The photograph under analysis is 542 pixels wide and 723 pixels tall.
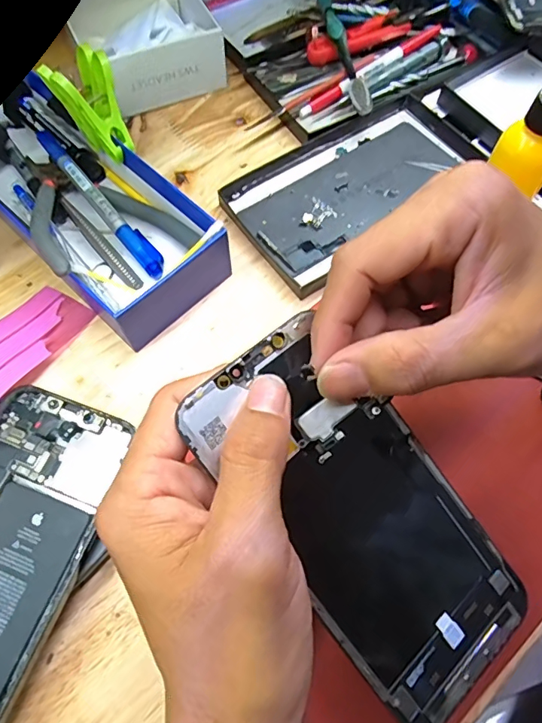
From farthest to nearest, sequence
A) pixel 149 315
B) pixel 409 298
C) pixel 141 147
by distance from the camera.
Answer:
pixel 141 147, pixel 149 315, pixel 409 298

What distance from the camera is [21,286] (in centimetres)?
30.2

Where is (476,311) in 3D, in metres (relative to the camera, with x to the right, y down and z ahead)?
(0.068, -0.017, 0.157)

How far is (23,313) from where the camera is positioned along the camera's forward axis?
0.939ft

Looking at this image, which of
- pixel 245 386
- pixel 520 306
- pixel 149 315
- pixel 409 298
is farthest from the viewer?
pixel 149 315

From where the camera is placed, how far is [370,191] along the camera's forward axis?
332 millimetres

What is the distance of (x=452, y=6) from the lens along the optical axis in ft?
1.200

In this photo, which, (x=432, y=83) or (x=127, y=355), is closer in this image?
(x=127, y=355)

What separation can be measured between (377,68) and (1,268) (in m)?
0.313

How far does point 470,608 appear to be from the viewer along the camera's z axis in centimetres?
19.4

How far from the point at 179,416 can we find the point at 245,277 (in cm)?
15.8

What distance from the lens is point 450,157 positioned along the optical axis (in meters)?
0.344

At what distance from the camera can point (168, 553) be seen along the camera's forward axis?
143mm

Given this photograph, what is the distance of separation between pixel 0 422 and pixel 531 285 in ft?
0.819

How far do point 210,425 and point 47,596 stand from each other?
0.120 meters

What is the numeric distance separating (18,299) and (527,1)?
1.301 ft

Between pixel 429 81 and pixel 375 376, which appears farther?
pixel 429 81

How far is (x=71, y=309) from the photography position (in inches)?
11.67

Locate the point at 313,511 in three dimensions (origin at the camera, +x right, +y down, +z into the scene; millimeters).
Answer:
(32, 112, 352)

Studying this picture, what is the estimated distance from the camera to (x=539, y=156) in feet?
0.846

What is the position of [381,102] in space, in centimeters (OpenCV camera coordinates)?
(8.4, -19.6, 35.8)

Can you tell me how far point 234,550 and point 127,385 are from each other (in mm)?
166

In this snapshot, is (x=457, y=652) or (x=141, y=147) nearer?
(x=457, y=652)
